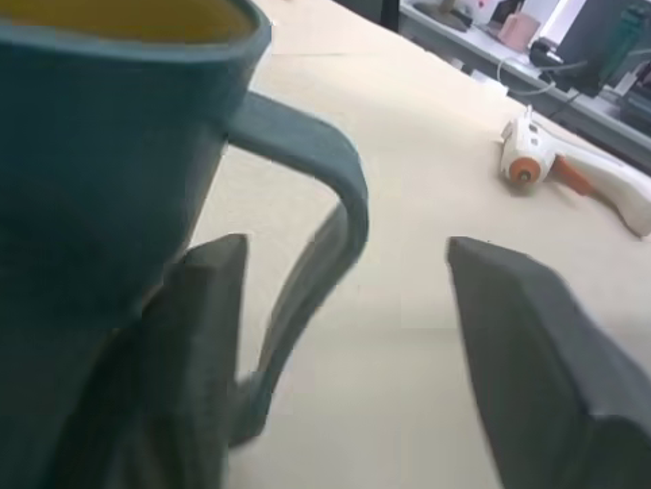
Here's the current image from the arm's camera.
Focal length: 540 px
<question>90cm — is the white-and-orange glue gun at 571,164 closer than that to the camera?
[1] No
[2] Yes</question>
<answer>2</answer>
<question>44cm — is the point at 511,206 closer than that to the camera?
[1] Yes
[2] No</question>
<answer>1</answer>
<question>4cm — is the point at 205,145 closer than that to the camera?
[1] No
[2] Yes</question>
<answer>1</answer>
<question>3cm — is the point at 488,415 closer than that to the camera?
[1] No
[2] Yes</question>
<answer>1</answer>
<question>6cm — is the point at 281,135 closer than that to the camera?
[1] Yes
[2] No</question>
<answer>2</answer>
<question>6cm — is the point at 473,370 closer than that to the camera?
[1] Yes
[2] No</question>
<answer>2</answer>
